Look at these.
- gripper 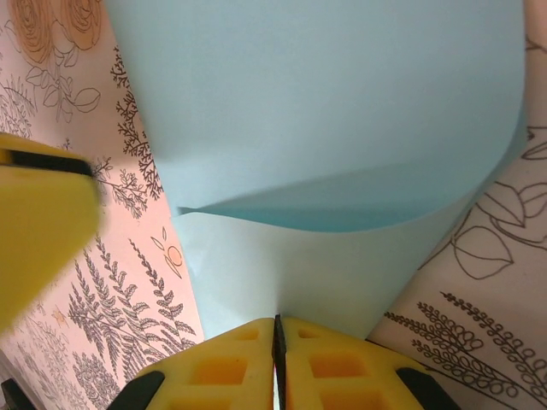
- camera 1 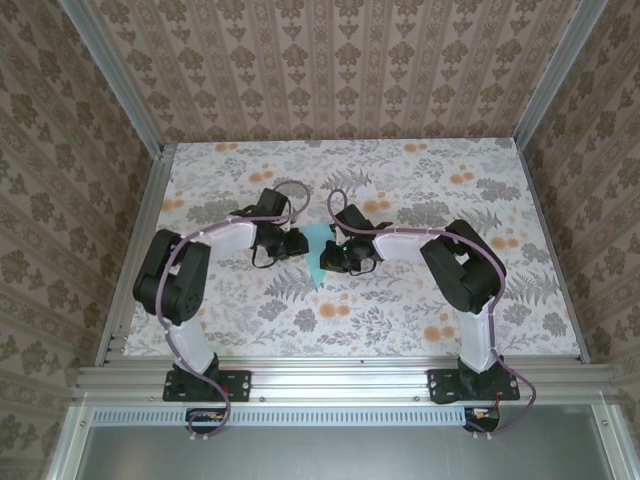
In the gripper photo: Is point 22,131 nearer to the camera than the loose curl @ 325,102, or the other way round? loose curl @ 325,102
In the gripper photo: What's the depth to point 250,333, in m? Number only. 0.080
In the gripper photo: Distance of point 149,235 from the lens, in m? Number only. 0.122
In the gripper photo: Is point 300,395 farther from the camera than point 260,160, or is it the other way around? point 260,160
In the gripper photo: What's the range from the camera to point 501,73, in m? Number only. 0.051
